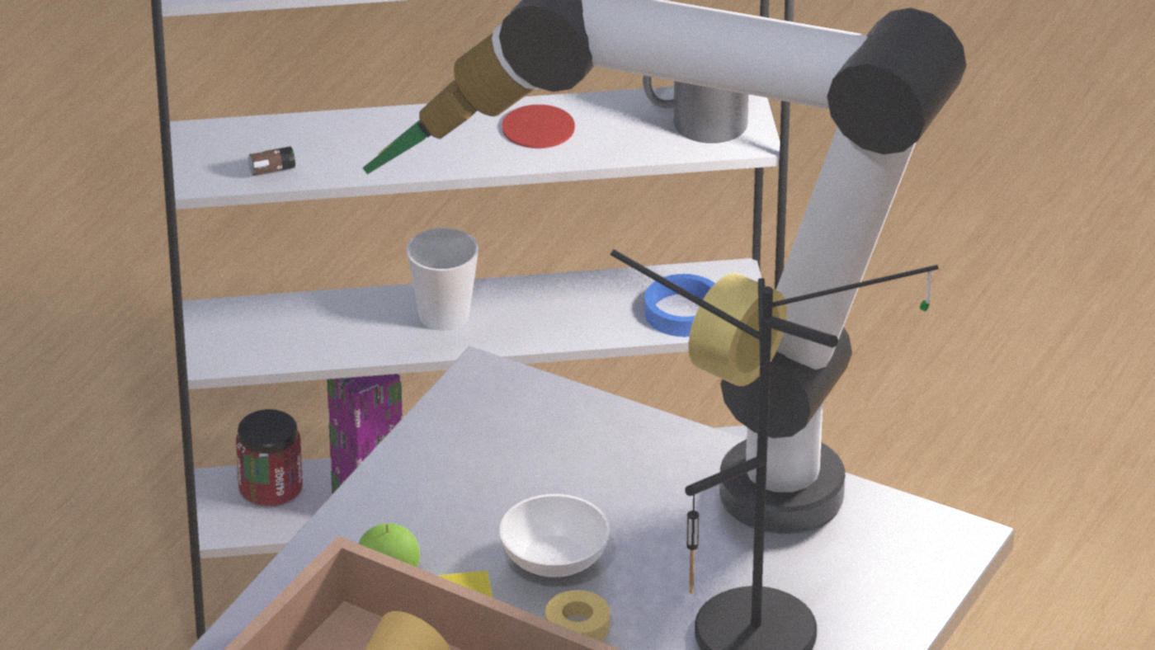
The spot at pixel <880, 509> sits 4.48 meters from the camera.
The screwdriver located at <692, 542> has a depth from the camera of 4.11 meters.
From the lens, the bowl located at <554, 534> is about 4.43 meters away.
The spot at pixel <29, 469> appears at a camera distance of 5.75 meters.
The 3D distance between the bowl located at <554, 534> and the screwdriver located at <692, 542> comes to 0.35 meters.
